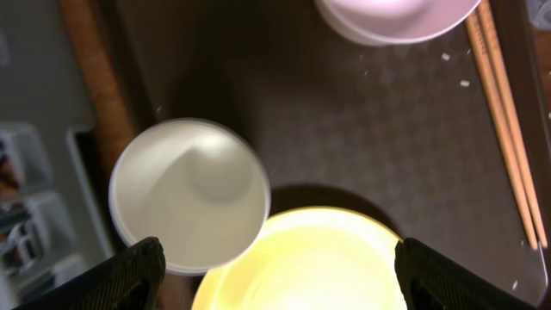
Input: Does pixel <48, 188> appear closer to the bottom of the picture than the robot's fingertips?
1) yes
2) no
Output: 2)
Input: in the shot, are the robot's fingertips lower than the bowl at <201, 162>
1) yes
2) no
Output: 1)
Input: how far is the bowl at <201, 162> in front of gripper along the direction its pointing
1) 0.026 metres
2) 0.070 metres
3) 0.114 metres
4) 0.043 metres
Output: 3)
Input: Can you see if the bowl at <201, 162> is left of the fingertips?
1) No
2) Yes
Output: 2)
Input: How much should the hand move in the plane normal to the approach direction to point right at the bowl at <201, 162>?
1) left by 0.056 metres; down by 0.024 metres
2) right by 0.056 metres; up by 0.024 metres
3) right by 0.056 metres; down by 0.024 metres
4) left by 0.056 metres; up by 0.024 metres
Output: 1)
